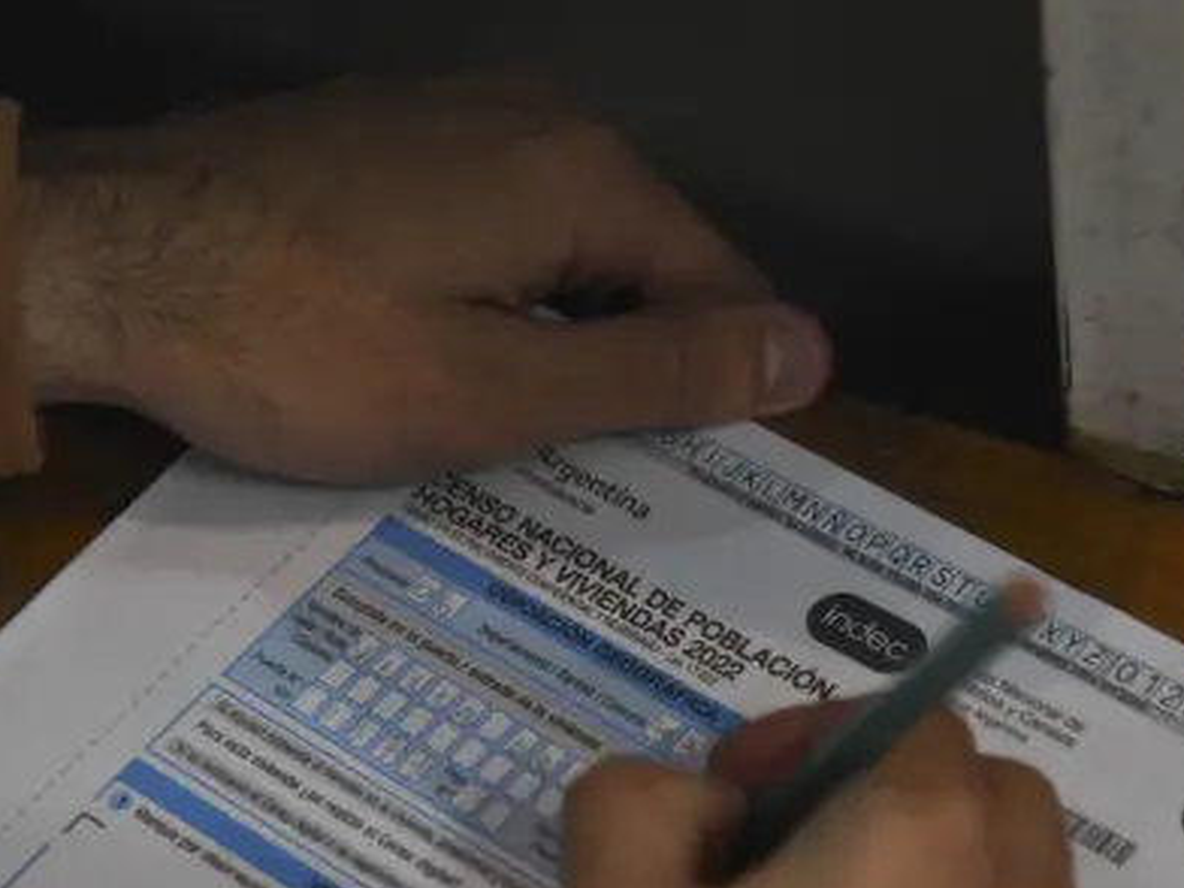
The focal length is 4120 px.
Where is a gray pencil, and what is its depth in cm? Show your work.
Position in the image: (871, 735)
Edges: (711, 877), (1031, 593)
Size in the image = sqrt((1031 - 711)**2 + (877 - 593)**2) = 428 px
True size ~ 8.5 cm
Depth = focal length * true size / size in the image = 4120 * 8.5 / 428 = 81.8 cm
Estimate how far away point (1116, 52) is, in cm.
85.9
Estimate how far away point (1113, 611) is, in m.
0.918
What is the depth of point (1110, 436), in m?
0.955
